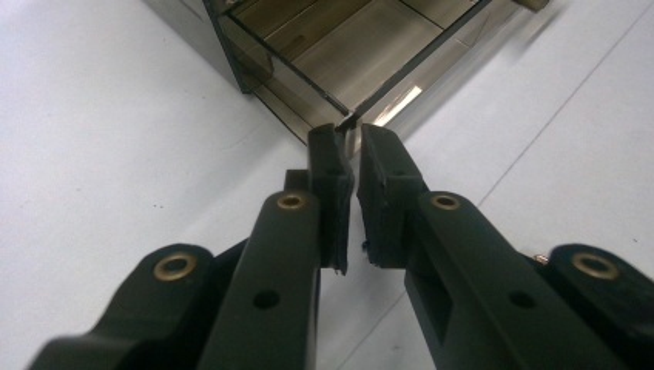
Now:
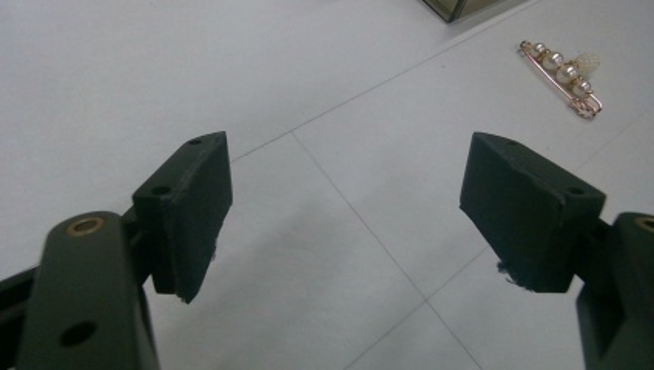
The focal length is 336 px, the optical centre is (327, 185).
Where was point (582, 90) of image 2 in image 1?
out of view
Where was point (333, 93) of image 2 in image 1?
out of view
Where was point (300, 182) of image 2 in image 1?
out of view
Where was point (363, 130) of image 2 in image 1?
out of view
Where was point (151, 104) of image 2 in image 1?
out of view
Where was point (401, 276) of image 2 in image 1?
out of view
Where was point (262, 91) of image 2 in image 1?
out of view
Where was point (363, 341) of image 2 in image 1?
out of view
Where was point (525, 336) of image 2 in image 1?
out of view
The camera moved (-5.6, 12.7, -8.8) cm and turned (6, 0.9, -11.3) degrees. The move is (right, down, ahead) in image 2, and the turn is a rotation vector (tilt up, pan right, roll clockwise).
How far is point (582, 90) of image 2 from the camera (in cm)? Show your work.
Same point in image 1: out of view, so can't triangulate
Estimated depth ≈ 17.6 cm
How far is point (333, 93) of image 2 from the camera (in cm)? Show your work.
Same point in image 1: out of view, so can't triangulate
Estimated depth ≈ 17.0 cm
